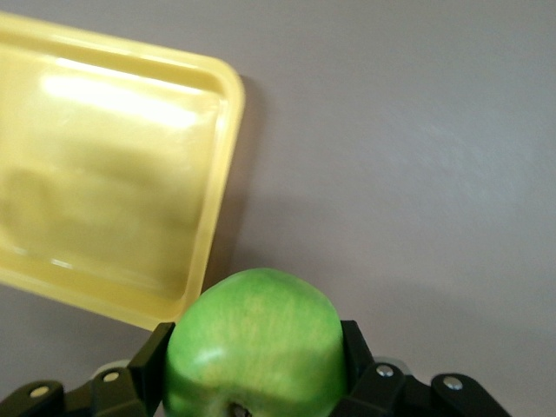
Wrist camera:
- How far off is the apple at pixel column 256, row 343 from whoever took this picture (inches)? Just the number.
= 4.5
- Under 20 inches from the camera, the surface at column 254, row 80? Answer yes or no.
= Yes
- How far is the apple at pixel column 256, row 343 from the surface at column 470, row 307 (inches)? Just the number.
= 10.7
